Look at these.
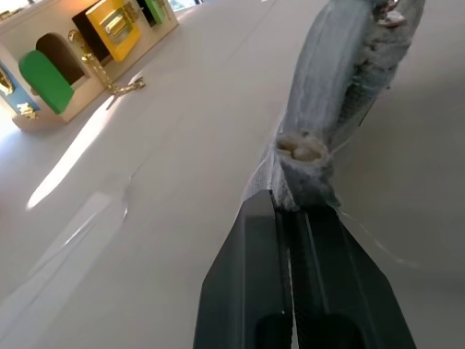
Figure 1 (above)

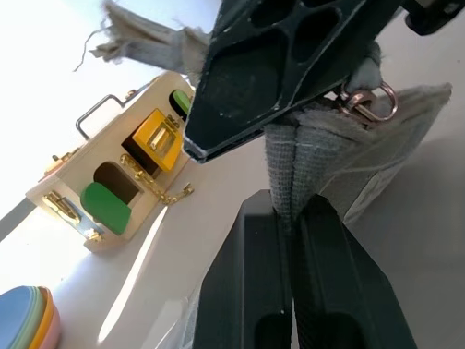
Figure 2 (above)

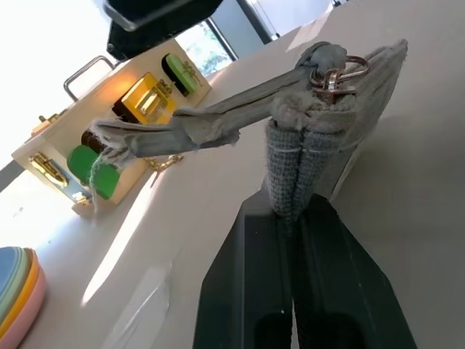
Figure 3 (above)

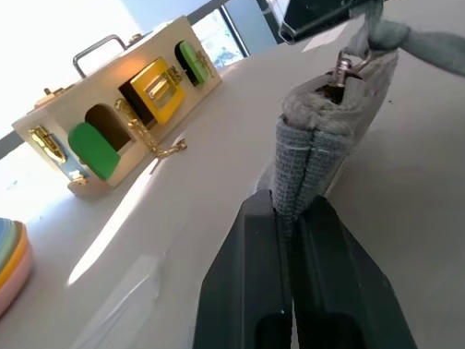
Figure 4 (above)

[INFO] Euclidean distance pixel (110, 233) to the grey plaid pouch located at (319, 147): 34.5 centimetres
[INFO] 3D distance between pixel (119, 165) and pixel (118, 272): 21.8 centimetres
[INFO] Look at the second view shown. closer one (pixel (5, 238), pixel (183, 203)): pixel (183, 203)
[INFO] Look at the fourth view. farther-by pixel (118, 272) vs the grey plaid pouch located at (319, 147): 23.6 centimetres
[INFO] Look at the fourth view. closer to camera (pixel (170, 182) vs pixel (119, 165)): pixel (170, 182)
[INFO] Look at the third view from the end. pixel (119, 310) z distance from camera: 36.5 centimetres
